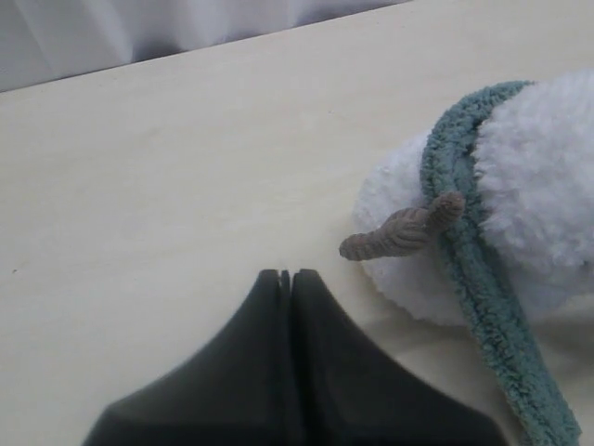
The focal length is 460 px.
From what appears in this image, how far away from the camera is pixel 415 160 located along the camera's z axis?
27.2 cm

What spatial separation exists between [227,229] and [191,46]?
0.807 feet

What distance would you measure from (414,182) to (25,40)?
0.40 m

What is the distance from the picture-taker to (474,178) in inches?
9.34

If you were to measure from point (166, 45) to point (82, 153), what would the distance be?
0.494 feet

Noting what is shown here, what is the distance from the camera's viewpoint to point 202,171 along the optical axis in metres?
0.43

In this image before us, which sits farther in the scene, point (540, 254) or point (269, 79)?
point (269, 79)

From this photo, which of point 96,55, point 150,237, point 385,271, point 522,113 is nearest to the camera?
point 522,113

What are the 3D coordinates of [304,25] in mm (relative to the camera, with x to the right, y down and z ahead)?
(12, -215, 558)

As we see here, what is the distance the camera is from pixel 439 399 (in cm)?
6.3

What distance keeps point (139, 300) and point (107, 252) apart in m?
0.06

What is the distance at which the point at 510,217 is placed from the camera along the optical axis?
21.3cm

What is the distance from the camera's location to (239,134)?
1.513ft

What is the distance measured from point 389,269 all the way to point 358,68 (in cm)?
29.8

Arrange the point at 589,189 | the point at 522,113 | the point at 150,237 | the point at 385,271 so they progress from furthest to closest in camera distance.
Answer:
1. the point at 150,237
2. the point at 385,271
3. the point at 522,113
4. the point at 589,189

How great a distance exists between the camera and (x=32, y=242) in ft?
1.28

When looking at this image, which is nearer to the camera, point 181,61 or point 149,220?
point 149,220

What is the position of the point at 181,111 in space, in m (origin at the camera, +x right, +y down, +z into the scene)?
(-0.121, -0.098, 0.488)

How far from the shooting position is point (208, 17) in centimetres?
49.5

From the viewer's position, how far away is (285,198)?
404 mm

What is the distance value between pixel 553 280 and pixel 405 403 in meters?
0.18

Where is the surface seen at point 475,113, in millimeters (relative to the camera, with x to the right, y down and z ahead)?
(100, -49, 255)

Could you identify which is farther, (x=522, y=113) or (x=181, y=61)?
(x=181, y=61)
